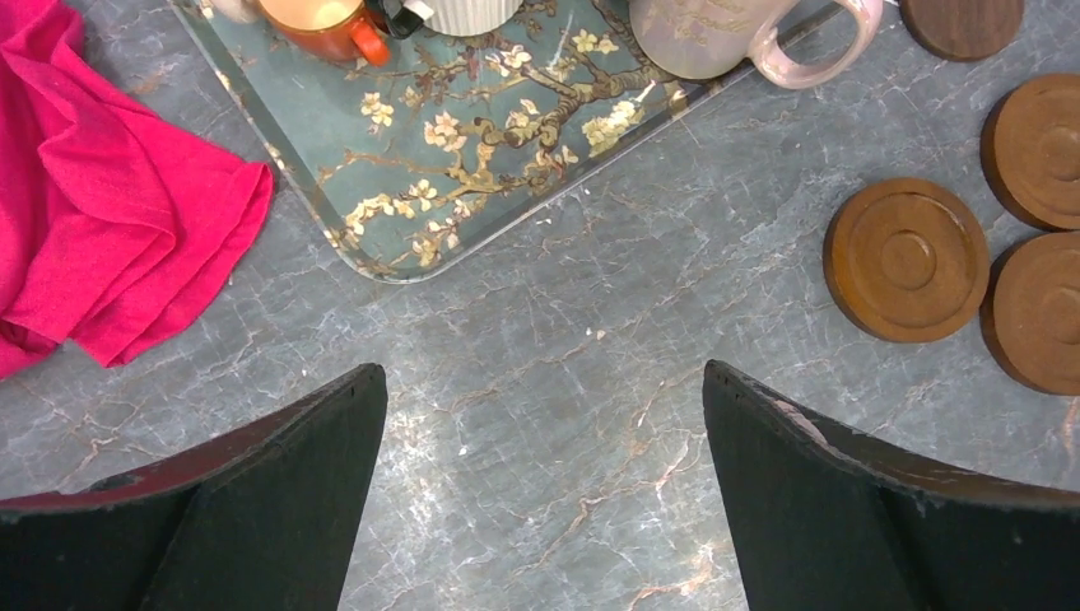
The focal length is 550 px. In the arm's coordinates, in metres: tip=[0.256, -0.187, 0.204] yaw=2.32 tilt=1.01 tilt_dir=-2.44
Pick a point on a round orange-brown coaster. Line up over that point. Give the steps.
Round orange-brown coaster: pixel (1033, 304)
Where the gripper would land: (521, 376)
Gap right in the picture: about 0.340 m
Gap up in the picture: about 0.044 m
Picture right, in the arm's axes = (cos(yaw), sin(yaw)) = (cos(2.32), sin(2.32)) = (-0.681, 0.732)
Picture up, in the arm's axes = (-sin(yaw), cos(yaw)) = (-0.732, -0.681)
Move = gap right * picture right + gap up * picture up = 0.340 * (-0.681, 0.732) + 0.044 * (-0.732, -0.681) = (-0.264, 0.219) m
Goal = tip + move = (0.256, -0.187) + (-0.264, 0.219) = (-0.008, 0.032) m
Length of the move = sqrt((-0.264)^2 + 0.219^2) = 0.343 m
Lined up before the move (within 0.02 m)? 0.343 >= 0.02, so no
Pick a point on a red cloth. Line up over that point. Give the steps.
Red cloth: pixel (133, 204)
Where the gripper would land: (521, 376)
Gap right in the picture: about -0.224 m
Gap up in the picture: about 0.099 m
Picture right, in the arm's axes = (cos(yaw), sin(yaw)) = (cos(2.32), sin(2.32)) = (-0.681, 0.732)
Picture up, in the arm's axes = (-sin(yaw), cos(yaw)) = (-0.732, -0.681)
Move = gap right * picture right + gap up * picture up = -0.224 * (-0.681, 0.732) + 0.099 * (-0.732, -0.681) = (0.080, -0.231) m
Goal = tip + move = (0.256, -0.187) + (0.080, -0.231) = (0.336, -0.418) m
Length of the move = sqrt(0.080^2 + (-0.231)^2) = 0.244 m
Lined up before the move (within 0.02 m)? 0.244 >= 0.02, so no
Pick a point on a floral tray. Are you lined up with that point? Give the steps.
Floral tray: pixel (429, 145)
Where the gripper would land: (521, 376)
Gap right in the picture: about -0.058 m
Gap up in the picture: about 0.142 m
Picture right, in the arm's axes = (cos(yaw), sin(yaw)) = (cos(2.32), sin(2.32)) = (-0.681, 0.732)
Picture up, in the arm's axes = (-sin(yaw), cos(yaw)) = (-0.732, -0.681)
Move = gap right * picture right + gap up * picture up = -0.058 * (-0.681, 0.732) + 0.142 * (-0.732, -0.681) = (-0.064, -0.139) m
Goal = tip + move = (0.256, -0.187) + (-0.064, -0.139) = (0.192, -0.326) m
Length of the move = sqrt((-0.064)^2 + (-0.139)^2) = 0.153 m
Lined up (within 0.02 m)? 0.153 >= 0.02, so no
